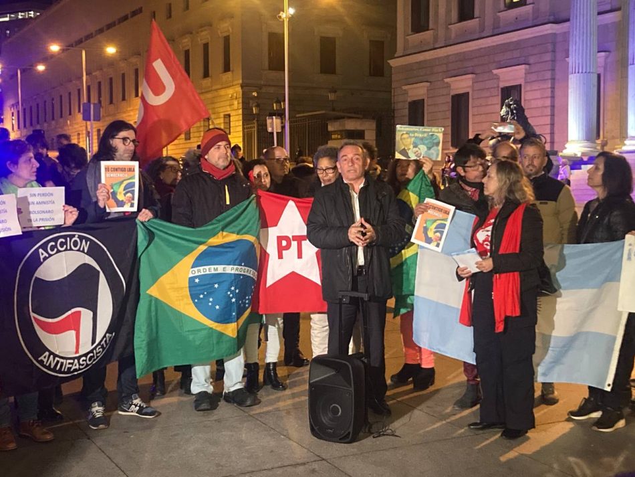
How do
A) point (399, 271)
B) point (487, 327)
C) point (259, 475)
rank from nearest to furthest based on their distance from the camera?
point (259, 475)
point (487, 327)
point (399, 271)

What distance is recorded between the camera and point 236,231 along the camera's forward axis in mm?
6566

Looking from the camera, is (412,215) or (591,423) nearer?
(591,423)

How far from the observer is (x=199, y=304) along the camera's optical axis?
254 inches

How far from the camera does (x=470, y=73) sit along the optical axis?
32406 millimetres

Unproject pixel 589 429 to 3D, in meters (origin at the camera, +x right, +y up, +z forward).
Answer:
(2.01, -1.41, 5.93)

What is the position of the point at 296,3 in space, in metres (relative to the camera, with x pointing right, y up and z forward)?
(-1.20, 13.36, 45.88)

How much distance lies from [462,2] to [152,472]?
31291 millimetres

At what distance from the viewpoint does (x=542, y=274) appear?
5.85 meters

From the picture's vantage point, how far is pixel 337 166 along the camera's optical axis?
6.66 metres

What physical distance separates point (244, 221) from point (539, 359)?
2.60 metres

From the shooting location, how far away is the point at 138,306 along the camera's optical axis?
20.6ft

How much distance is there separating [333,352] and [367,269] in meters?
0.69

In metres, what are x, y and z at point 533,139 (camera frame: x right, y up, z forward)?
(1.83, 0.84, 6.84)

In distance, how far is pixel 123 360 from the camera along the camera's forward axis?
6270 millimetres

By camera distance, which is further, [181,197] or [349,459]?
[181,197]

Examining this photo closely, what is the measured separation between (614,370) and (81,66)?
232 feet

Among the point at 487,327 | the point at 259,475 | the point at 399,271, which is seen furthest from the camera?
the point at 399,271

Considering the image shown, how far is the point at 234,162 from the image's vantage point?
265 inches

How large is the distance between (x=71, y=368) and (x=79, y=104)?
6764 centimetres

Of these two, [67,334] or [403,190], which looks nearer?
[67,334]

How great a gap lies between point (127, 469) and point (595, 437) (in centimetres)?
327

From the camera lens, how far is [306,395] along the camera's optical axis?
684 cm
